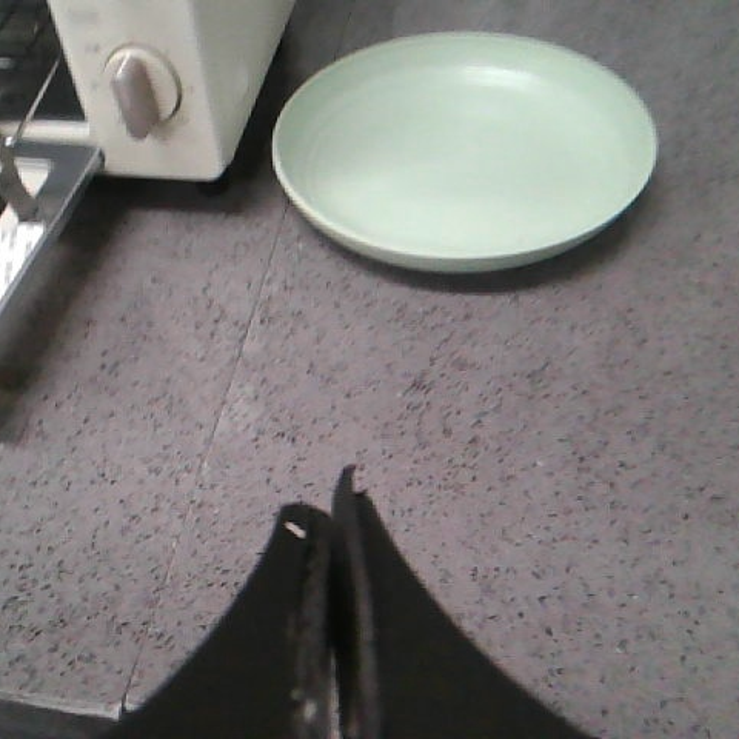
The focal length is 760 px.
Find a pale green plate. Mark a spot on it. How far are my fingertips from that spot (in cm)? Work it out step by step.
Where the fingertips would meet: at (333, 559), depth ~ 11.7 cm
Pale green plate: at (444, 153), depth ~ 43.3 cm
Ahead = object depth - fingertip depth = 43.3 - 11.7 = 31.6 cm
Right of the fingertips ~ 7.1 cm
Down from the fingertips ~ -14.5 cm
Distance = sqrt(ahead**2 + right**2 + down**2) = sqrt(31.6**2 + 7.1**2 + (-14.5)**2) = 35.5 cm
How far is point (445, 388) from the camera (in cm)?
32.8
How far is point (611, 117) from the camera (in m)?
0.417
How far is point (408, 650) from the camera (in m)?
0.074
